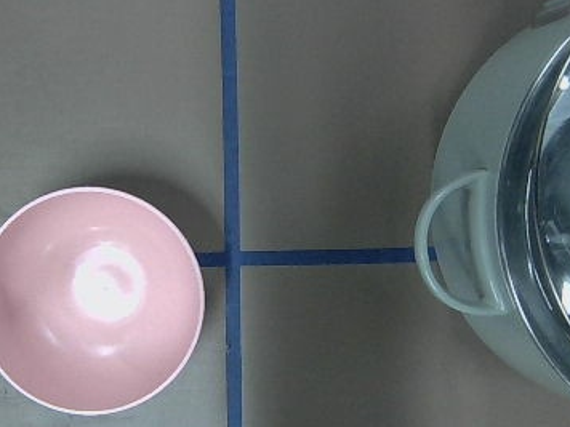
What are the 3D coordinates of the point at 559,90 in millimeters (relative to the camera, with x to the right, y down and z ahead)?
(130, -58, 360)

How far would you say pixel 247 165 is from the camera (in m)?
0.485

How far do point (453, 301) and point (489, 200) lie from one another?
5.3 centimetres

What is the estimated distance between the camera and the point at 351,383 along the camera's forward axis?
0.495 m

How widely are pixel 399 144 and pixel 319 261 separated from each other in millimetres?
93

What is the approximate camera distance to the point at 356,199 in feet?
1.609

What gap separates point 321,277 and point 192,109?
0.139 m

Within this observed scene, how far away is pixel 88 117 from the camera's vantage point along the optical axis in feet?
1.566

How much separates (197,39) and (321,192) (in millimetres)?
129

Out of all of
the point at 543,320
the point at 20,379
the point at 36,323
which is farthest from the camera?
the point at 36,323

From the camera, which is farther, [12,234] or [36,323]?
[36,323]

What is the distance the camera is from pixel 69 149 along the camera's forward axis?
477mm

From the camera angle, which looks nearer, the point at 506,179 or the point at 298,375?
the point at 506,179

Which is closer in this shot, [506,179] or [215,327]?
[506,179]

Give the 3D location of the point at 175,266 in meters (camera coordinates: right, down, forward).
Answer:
(-0.068, 0.033, 0.456)

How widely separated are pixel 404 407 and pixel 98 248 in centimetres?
22.7

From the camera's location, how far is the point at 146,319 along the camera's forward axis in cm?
47.5

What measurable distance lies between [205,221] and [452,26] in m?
0.205

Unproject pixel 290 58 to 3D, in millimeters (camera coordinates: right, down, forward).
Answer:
(3, -101, 484)

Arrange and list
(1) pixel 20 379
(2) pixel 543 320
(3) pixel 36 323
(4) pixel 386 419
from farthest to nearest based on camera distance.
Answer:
(4) pixel 386 419 > (3) pixel 36 323 > (1) pixel 20 379 > (2) pixel 543 320

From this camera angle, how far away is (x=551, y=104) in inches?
14.21

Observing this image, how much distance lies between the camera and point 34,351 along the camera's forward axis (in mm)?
455

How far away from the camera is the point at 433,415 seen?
1.640 feet
